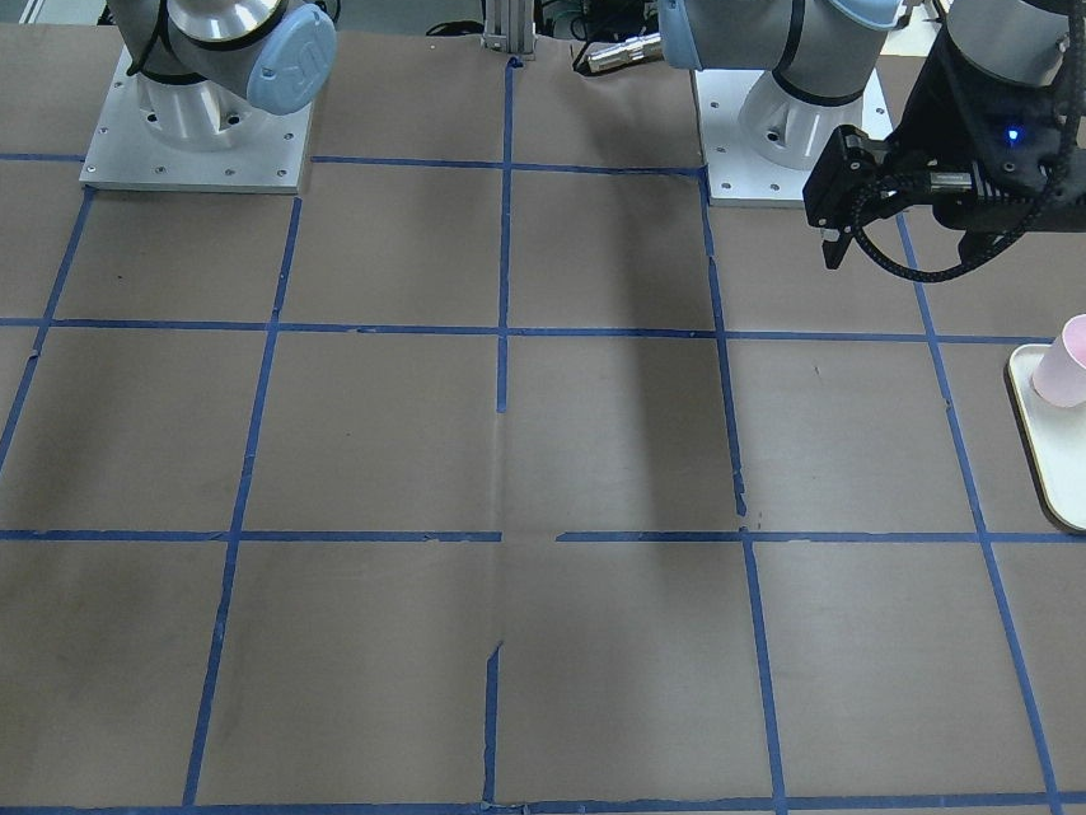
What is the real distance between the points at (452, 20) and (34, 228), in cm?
145.2
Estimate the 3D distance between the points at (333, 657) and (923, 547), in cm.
56.9
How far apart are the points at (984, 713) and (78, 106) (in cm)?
122.2
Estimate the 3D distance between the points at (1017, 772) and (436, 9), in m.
2.136
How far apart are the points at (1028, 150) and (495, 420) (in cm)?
59.5
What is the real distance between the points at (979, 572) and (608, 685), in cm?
38.1
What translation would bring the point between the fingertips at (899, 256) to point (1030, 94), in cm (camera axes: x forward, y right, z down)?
-16.4, 0.1, -4.9
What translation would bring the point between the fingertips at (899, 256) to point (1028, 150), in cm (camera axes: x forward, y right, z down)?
-17.2, -0.4, -2.0
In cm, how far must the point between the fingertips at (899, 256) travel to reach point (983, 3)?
20.0
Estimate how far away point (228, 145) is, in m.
1.062
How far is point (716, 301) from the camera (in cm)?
100.4
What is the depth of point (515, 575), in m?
0.832
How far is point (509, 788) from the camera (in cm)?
74.0
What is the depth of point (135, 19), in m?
0.916
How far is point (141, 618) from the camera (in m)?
0.800
